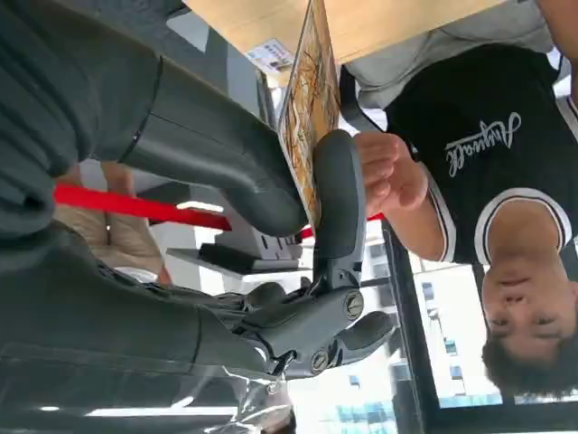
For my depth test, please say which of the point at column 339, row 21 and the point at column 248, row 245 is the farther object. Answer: the point at column 248, row 245
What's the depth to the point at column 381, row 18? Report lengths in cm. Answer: 56.1 cm
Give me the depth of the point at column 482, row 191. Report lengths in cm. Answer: 70.8 cm
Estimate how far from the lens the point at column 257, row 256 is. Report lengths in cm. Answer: 121.5 cm
